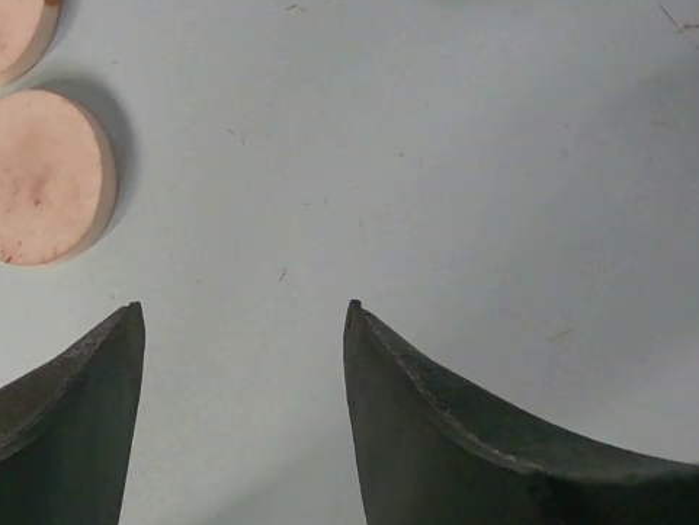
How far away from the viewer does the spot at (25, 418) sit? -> Somewhere near 7.7 cm.
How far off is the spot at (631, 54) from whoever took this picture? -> Roughly 26.0 cm from the viewpoint.
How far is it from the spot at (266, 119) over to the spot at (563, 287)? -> About 14.3 cm, straight-line.
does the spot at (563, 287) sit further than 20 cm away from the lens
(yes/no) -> yes
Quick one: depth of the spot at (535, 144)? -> About 26.6 cm from the camera.
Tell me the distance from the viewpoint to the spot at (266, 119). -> Approximately 28.1 cm.
